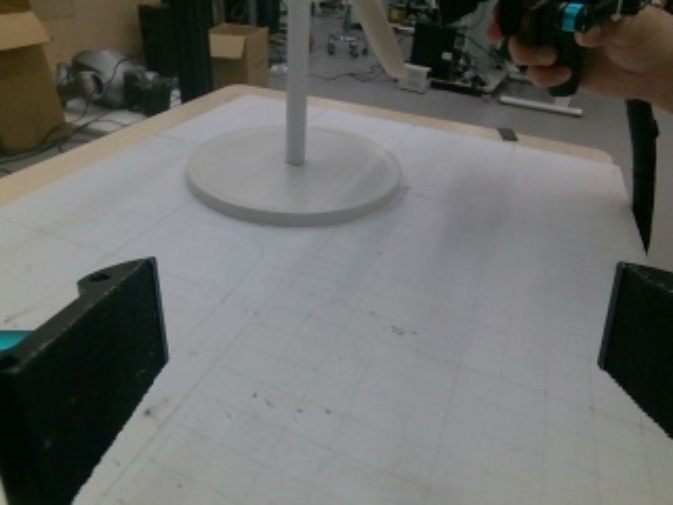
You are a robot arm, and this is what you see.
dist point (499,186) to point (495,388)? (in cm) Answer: Around 26.9 cm.
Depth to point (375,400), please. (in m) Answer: Maybe 0.238 m.
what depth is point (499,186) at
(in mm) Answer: The depth is 465 mm.
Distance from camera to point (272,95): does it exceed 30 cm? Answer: Yes
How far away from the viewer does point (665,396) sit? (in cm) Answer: Approximately 7.3 cm.
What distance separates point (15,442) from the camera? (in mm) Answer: Depth: 57 mm.
